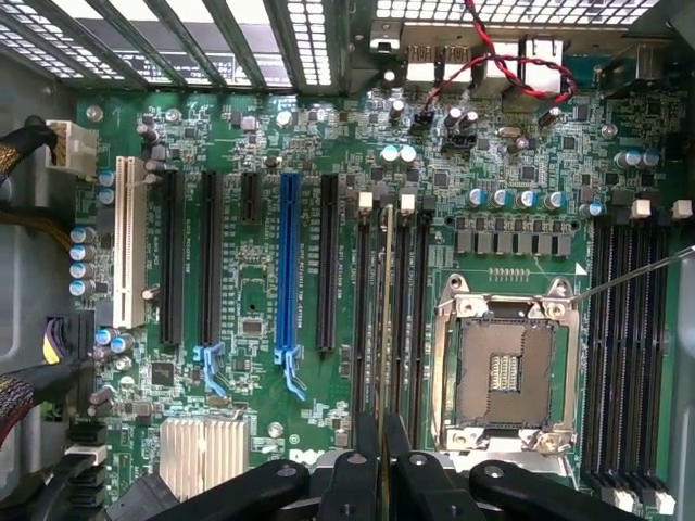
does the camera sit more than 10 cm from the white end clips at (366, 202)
yes

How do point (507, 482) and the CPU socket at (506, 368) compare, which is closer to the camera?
point (507, 482)

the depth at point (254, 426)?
23.0 cm

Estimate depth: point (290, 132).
22.6 cm

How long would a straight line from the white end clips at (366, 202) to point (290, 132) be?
5.9 cm

